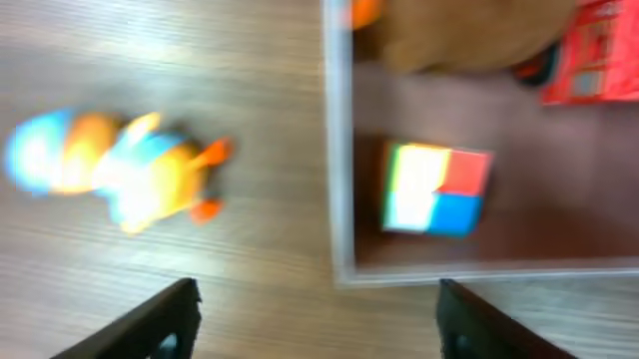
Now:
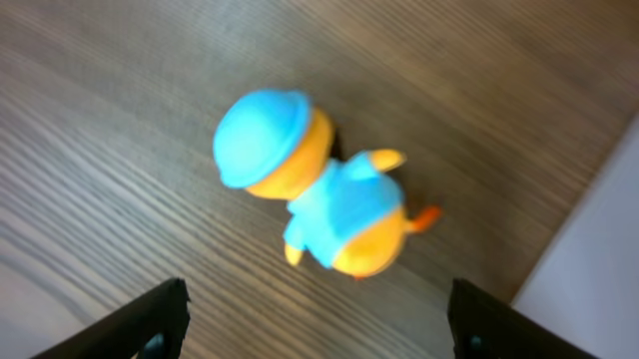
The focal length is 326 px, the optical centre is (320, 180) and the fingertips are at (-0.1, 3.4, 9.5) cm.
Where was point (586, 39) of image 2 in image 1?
out of view
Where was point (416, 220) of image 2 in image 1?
[203, 154]
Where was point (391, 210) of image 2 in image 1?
[165, 151]
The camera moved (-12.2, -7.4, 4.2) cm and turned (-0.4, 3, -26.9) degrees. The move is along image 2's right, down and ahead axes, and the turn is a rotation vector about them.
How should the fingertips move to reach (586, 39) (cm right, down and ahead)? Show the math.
Same point in image 1: out of view, so can't triangulate
Depth by eye ≈ 16.0 cm
Right of the camera ≈ 13.3 cm
Down from the camera ≈ -7.0 cm
From the fingertips = (right, down, depth) − fingertips = (13.3, -7.0, 16.0) − (-0.1, 3.4, 9.5) = (13.4, -10.4, 6.5) cm
Would closing now pinch that exact spot? no
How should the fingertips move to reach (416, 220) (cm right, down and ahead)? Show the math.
Same point in image 1: (203, 154)
Lens distortion: small
Without the rotation = (203, 154) rotated by (0.4, -3, 26.9) degrees = (209, 96)
Shift in x = 209 − 416 = -207 px
Pixels from centre = 209 − 320 = -111 px
Depth = (focal length × move right − pixels from centre × move ahead) / shift = (326 × (-12.2) − (-111) × 4.2) / (-207) = (-3977.2 − (-466.2)) / (-207) = -3511 / (-207) = 17.0 cm
Right of the camera = (x − centre x) × depth / focal length = (416 − 320) × 17.0 / 326 = 5.0 cm
Down from the camera = (y − centre y) × depth / focal length = (220 − 180) × 17.0 / 326 = 2.1 cm
From the fingertips = (right, down, depth) − fingertips = (5.0, 2.1, 17.0) − (-0.1, 3.4, 9.5) = (5.1, -1.3, 7.5) cm
Would closing now pinch that exact spot? no
